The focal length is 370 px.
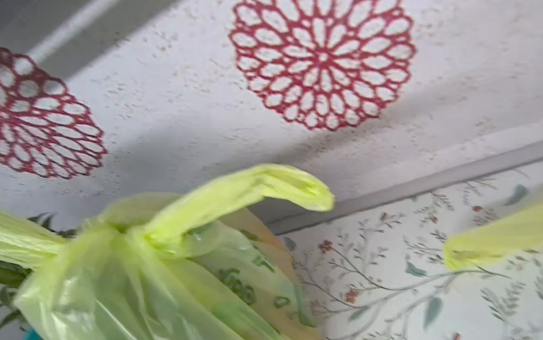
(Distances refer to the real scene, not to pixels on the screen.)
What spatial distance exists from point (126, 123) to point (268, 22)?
0.713 ft

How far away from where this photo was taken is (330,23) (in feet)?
1.115

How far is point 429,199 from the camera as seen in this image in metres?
0.386

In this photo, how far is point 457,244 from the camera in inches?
11.42

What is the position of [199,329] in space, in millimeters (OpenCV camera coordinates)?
(-44, 94, 229)

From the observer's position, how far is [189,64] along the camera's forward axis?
1.313 feet

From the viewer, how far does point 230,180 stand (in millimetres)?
224

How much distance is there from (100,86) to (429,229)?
378 mm

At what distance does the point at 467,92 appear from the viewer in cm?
35.8

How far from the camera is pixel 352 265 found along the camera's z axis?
1.315 ft

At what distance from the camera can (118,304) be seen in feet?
0.761

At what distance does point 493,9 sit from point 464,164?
161 millimetres

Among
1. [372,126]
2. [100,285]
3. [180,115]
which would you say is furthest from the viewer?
[180,115]

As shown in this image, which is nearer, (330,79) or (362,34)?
(362,34)

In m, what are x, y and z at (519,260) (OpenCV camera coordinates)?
(0.224, 0.075, 0.291)

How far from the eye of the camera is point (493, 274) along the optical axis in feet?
0.977

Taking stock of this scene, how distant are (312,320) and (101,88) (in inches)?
12.52

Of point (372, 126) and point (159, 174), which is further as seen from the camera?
point (159, 174)

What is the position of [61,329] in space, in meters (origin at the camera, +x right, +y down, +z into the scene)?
(-0.128, 0.094, 0.243)

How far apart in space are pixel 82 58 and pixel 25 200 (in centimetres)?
31.1

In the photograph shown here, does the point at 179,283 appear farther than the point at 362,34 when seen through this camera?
No

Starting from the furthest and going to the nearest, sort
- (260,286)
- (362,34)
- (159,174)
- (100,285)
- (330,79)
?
1. (159,174)
2. (330,79)
3. (362,34)
4. (260,286)
5. (100,285)

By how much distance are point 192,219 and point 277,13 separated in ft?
0.637
